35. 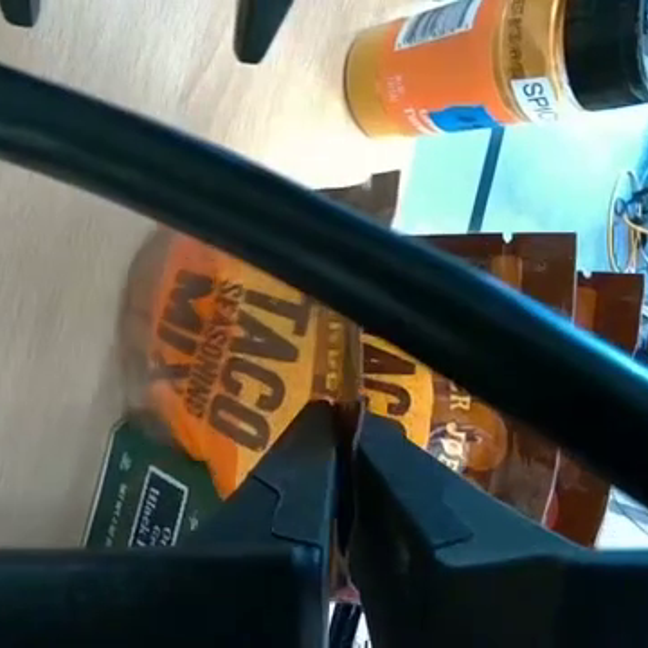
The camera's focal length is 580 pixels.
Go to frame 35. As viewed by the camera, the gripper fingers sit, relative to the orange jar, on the left.
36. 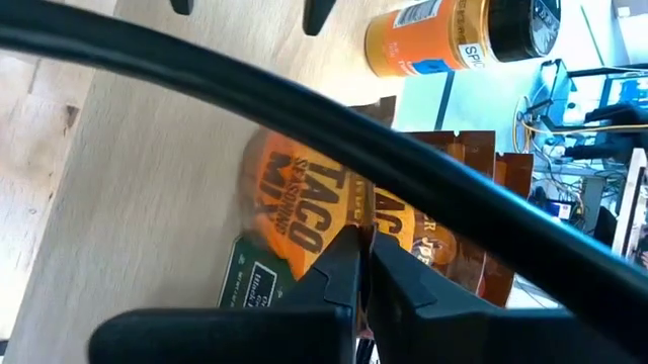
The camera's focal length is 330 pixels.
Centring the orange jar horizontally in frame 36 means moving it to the left.
